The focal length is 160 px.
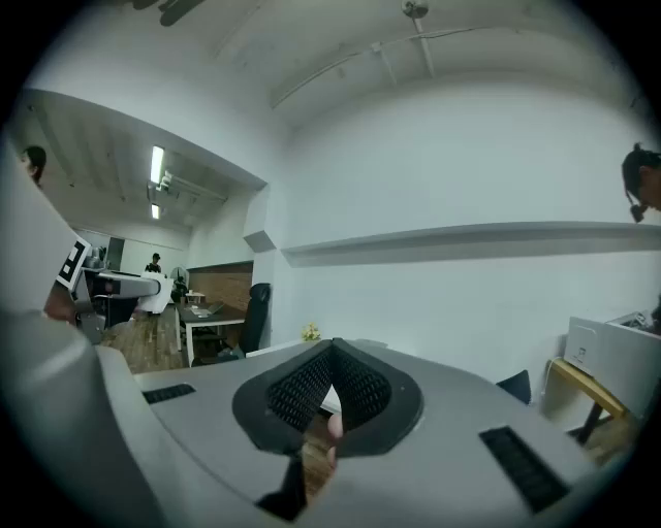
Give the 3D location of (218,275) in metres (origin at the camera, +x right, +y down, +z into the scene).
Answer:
(-2.111, 0.244, 2.525)

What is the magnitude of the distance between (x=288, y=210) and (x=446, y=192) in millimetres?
1218

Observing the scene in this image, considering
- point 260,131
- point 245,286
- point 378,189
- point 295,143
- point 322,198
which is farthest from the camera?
point 245,286

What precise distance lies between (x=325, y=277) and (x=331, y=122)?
5.039ft

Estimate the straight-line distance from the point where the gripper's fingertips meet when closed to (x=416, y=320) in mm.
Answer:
942

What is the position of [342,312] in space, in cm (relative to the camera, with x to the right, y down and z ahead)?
(7.6, 37.0, 111.3)

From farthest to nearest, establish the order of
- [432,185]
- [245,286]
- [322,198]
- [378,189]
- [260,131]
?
1. [245,286]
2. [260,131]
3. [322,198]
4. [378,189]
5. [432,185]

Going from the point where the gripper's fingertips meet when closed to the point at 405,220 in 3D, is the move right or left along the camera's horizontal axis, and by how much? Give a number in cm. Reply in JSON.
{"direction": "right", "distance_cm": 41.4}

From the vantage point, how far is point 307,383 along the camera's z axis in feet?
0.243

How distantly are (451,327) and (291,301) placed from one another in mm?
1253

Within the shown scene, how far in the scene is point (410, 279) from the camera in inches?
35.27

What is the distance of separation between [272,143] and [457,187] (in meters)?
1.733

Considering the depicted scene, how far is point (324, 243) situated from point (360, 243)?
0.863 feet

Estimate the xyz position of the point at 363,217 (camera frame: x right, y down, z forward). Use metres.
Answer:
(0.194, -0.288, 0.948)

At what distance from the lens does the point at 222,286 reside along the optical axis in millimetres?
2364

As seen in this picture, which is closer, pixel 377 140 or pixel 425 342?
pixel 425 342

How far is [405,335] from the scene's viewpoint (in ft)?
2.817

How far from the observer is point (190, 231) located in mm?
4292

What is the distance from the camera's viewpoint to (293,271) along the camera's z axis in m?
1.434

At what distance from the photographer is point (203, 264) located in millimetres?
2799

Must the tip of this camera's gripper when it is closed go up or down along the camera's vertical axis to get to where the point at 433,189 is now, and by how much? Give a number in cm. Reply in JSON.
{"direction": "up", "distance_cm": 46.2}

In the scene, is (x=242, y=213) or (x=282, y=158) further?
(x=242, y=213)

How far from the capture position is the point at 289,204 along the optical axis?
1.364 metres

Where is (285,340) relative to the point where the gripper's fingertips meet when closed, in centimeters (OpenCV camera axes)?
(-42.2, 66.9, 121.4)

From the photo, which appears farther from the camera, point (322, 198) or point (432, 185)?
point (322, 198)

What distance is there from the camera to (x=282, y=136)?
148.0cm

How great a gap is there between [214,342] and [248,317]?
500 millimetres
